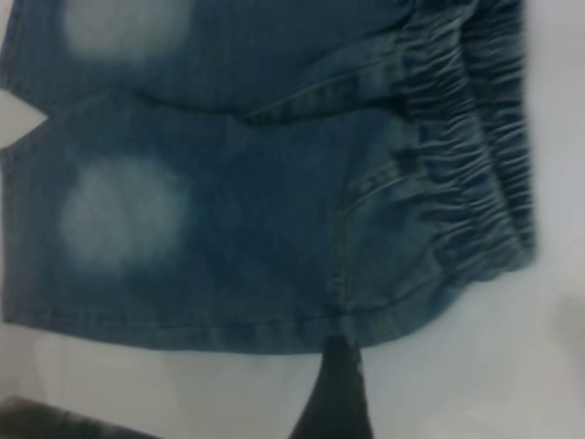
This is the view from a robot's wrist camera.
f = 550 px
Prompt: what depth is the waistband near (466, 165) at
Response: The depth is 31.9 cm.

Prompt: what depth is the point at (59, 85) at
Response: The depth is 55.3 cm.

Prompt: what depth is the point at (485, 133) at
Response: The depth is 32.4 cm.

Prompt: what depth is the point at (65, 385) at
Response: The depth is 52.0 cm.

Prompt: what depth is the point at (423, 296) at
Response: The depth is 33.3 cm.

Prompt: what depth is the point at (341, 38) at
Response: The depth is 36.7 cm.

